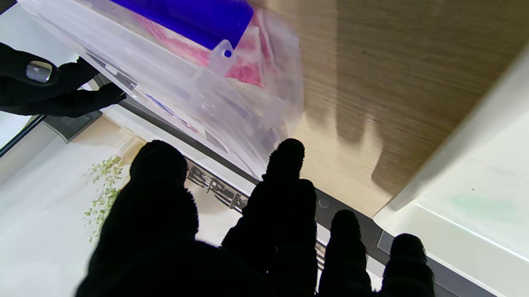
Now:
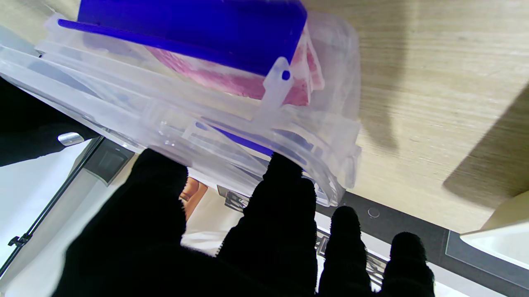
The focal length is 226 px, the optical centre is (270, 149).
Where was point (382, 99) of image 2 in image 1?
[321, 93]
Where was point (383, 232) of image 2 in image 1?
[329, 221]
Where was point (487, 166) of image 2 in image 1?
[396, 162]
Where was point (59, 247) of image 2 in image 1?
[7, 200]
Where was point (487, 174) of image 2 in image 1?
[397, 169]
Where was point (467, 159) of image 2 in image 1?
[383, 154]
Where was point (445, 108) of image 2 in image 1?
[362, 106]
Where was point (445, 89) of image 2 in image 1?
[360, 90]
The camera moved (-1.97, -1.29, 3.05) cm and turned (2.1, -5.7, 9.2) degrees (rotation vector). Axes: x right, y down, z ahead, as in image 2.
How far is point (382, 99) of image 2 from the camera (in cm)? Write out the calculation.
Match in image 1: (321, 93)
Lens distortion: small
Without the rotation = (321, 93) rotated by (-2.1, 5.7, -9.2) degrees = (335, 91)
Shift in x = 335 - 382 = -47 px
Pixels from centre = 335 - 270 = 65 px
Depth = (focal length · move right - pixels from centre · move ahead) / shift = (226 · (-1.97) - 65 · 3.05) / (-47) = (-445.22 - 198.25) / (-47) = -643.47 / (-47) = 13.7 cm
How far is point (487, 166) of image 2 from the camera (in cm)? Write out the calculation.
Match in image 1: (396, 162)
Lens distortion: small
Without the rotation = (396, 162) rotated by (-2.1, 5.7, -9.2) degrees = (429, 148)
Shift in x = 429 - 487 = -58 px
Pixels from centre = 429 - 270 = 159 px
Depth = (focal length · move right - pixels from centre · move ahead) / shift = (226 · (-1.97) - 159 · 3.05) / (-58) = (-445.22 - 484.95) / (-58) = -930.17 / (-58) = 16.0 cm
